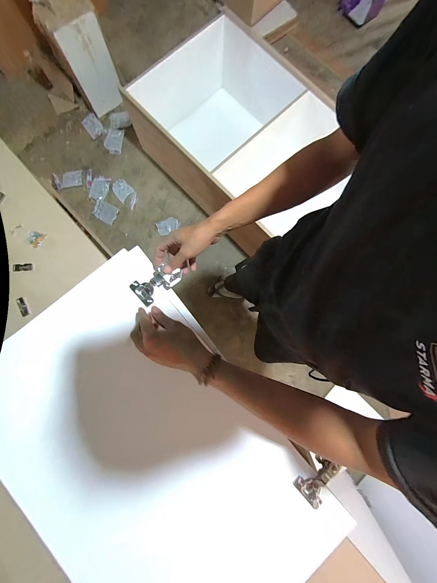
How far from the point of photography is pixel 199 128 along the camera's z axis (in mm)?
1714

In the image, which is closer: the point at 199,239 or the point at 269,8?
the point at 199,239

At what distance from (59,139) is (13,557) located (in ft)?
7.429

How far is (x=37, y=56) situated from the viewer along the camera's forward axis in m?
1.583

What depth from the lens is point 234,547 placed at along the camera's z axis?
1.619ft

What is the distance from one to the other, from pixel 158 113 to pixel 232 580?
7.016 feet

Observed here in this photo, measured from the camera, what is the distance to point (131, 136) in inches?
68.43

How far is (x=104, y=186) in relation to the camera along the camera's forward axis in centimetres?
162.6

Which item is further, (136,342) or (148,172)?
(148,172)

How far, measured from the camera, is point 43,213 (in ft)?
1.746

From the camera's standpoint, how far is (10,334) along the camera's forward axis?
49.1 centimetres

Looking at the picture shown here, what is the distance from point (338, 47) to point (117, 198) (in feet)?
7.125

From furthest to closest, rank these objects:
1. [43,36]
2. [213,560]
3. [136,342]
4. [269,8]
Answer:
[269,8] → [43,36] → [213,560] → [136,342]

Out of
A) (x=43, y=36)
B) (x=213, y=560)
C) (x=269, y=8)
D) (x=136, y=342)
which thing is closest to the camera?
(x=136, y=342)

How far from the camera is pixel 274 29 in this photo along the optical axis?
1.760m

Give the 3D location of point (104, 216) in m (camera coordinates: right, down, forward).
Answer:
(-0.812, -0.531, 1.565)

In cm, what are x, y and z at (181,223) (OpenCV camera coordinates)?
(-26.2, -47.3, 153.8)

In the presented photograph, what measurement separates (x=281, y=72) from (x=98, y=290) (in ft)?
6.123

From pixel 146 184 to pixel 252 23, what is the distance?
145.9 cm

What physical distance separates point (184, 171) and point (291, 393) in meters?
1.323

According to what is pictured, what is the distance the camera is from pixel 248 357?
1.453 meters

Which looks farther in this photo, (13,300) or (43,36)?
(43,36)

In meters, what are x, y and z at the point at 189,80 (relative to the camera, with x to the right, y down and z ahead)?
(-0.184, -1.362, 1.422)
